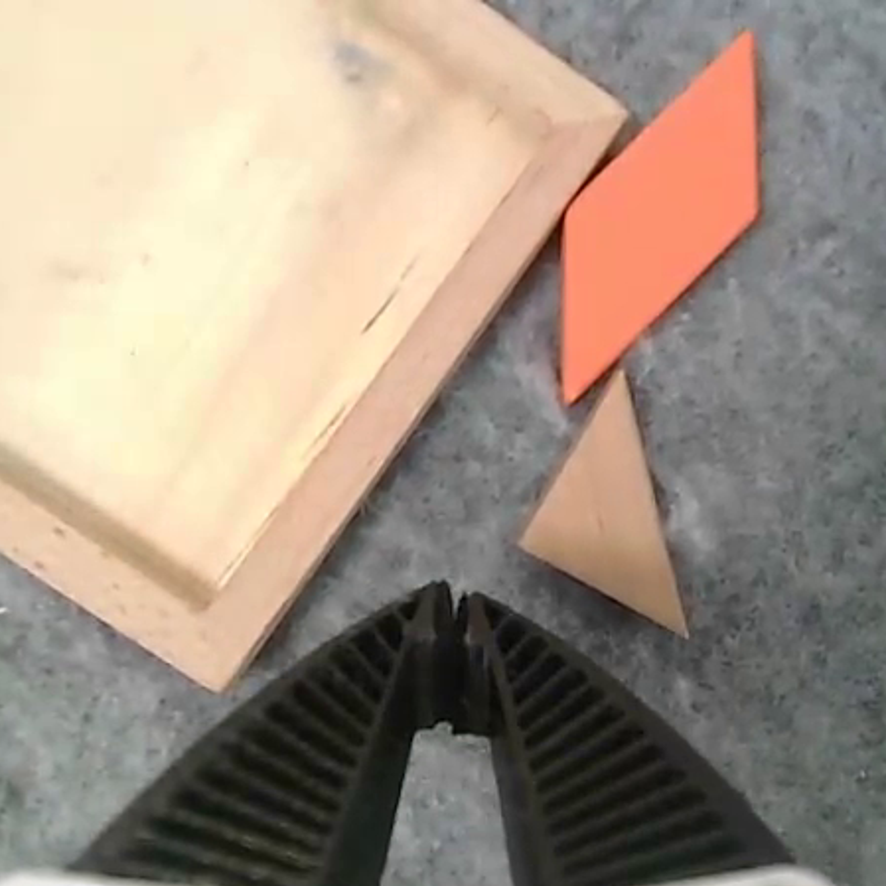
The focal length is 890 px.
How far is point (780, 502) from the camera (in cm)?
16.4
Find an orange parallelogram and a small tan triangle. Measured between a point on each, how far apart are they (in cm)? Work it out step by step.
Orange parallelogram: at (660, 208), depth ≈ 15.6 cm
Small tan triangle: at (612, 514), depth ≈ 15.2 cm
Gap in the image plane ≈ 5.4 cm
Depth gap = 15.6 - 15.2 = 0.4 cm
Total distance = √(gap in the image plane² + depth gap²) = √(5.4² + 0.4²) = 5.4 cm
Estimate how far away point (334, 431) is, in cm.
14.9
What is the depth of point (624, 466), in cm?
15.2
